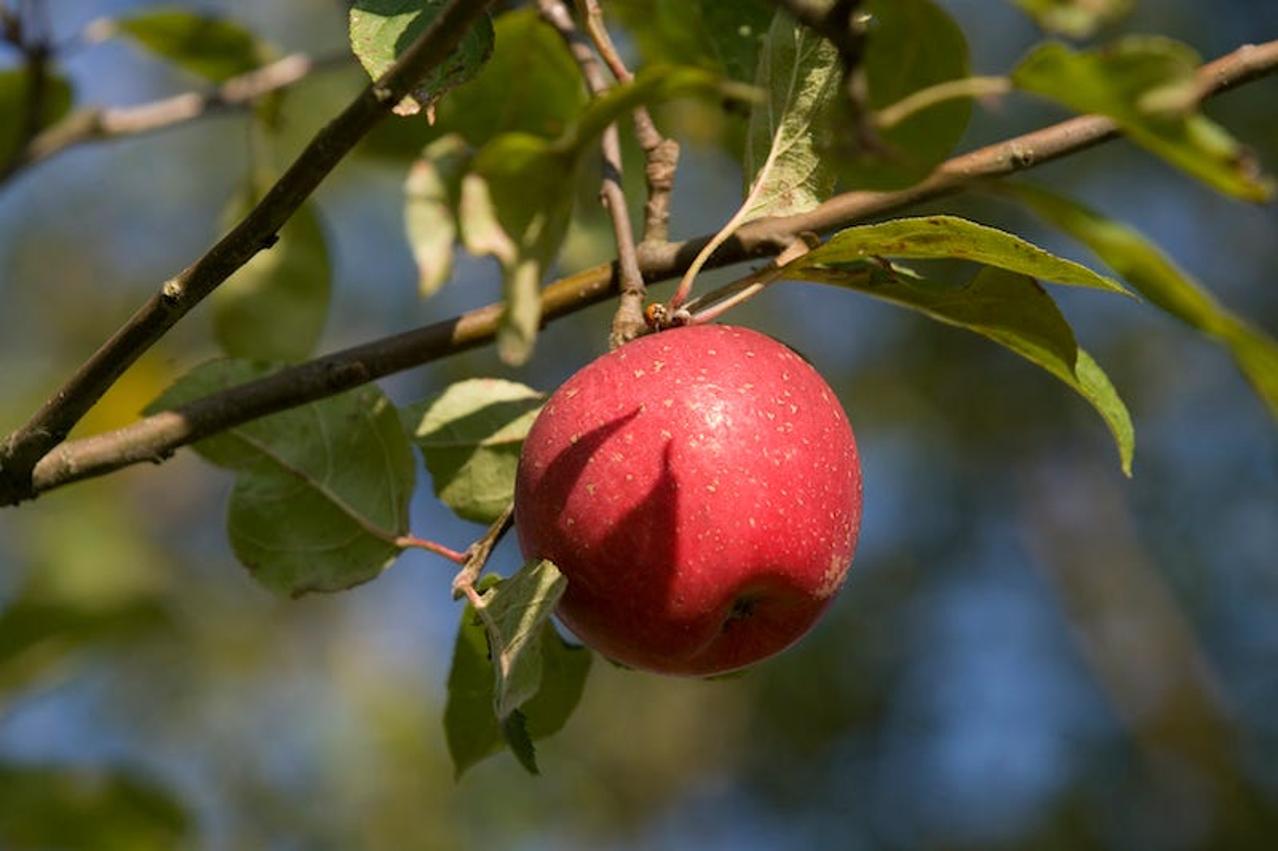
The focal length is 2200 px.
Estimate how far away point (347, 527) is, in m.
0.500
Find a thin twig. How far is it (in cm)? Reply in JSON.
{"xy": [481, 553], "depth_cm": 45.2}
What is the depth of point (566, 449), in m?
0.427
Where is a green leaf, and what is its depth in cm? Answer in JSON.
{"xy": [997, 323], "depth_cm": 44.1}
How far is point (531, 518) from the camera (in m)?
0.434
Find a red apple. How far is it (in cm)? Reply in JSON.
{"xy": [694, 498], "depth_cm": 42.2}
